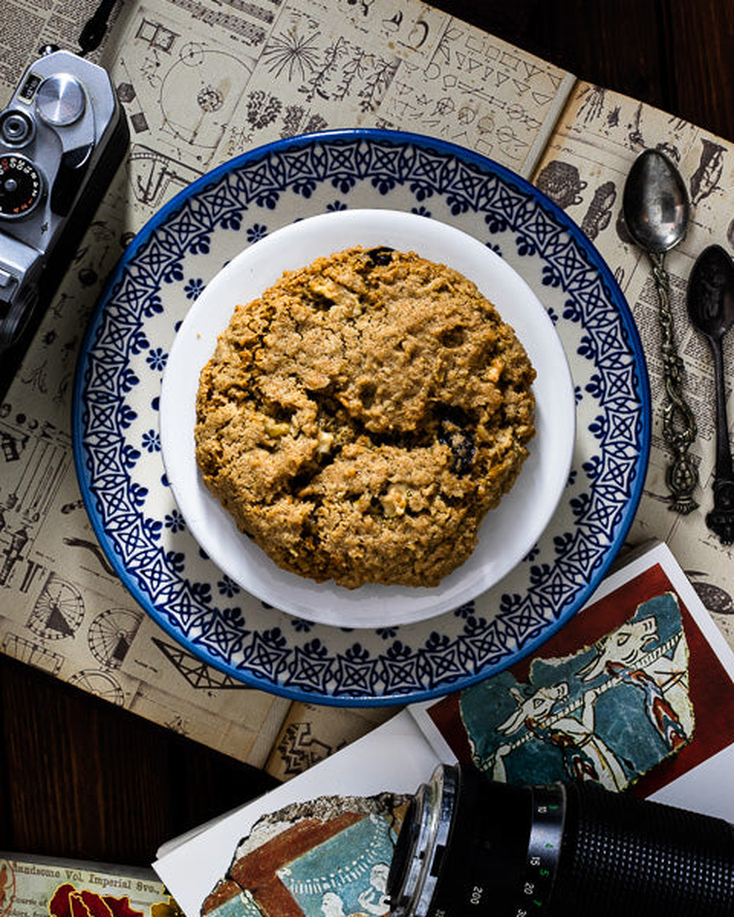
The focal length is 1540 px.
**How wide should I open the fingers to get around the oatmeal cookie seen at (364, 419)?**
0.110 metres.

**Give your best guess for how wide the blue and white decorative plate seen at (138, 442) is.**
0.204 metres.

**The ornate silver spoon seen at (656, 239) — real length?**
0.136 metres.

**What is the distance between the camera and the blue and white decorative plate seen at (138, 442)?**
0.552 metres.

